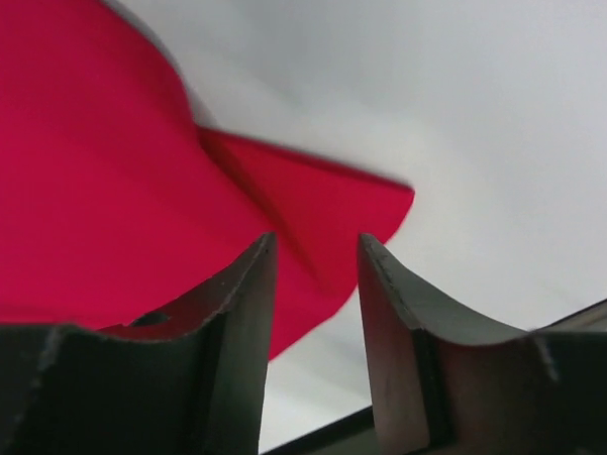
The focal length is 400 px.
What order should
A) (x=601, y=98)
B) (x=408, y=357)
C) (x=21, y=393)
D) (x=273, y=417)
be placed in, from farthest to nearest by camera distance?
(x=273, y=417), (x=601, y=98), (x=408, y=357), (x=21, y=393)

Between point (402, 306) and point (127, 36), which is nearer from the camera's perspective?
point (402, 306)

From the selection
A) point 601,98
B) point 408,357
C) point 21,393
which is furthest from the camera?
point 601,98

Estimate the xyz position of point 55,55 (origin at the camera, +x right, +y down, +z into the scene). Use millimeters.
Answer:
(-126, -87, 202)

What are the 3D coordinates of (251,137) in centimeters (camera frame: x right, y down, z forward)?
(-2.9, -5.2, 22.8)

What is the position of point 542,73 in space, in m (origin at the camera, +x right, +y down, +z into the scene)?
(0.120, -0.077, 0.190)

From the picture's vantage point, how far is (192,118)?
227 mm

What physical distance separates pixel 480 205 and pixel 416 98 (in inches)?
3.01

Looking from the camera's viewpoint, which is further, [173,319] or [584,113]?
[584,113]

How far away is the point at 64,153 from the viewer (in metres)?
0.23

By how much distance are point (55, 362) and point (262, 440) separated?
1.386 feet

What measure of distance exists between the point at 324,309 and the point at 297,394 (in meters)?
0.11

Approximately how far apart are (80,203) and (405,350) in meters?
0.25

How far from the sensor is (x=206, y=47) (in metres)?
0.21

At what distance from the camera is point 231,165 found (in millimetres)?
240

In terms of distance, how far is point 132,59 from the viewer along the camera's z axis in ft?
0.68

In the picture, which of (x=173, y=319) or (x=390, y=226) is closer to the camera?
(x=173, y=319)

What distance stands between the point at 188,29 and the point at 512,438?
0.732ft

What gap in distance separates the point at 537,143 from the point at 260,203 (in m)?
0.16

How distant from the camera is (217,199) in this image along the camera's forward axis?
252 mm

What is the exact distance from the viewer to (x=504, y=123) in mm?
205

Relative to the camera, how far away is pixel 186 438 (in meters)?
0.06

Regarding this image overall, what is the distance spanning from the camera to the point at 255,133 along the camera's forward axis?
0.23 meters
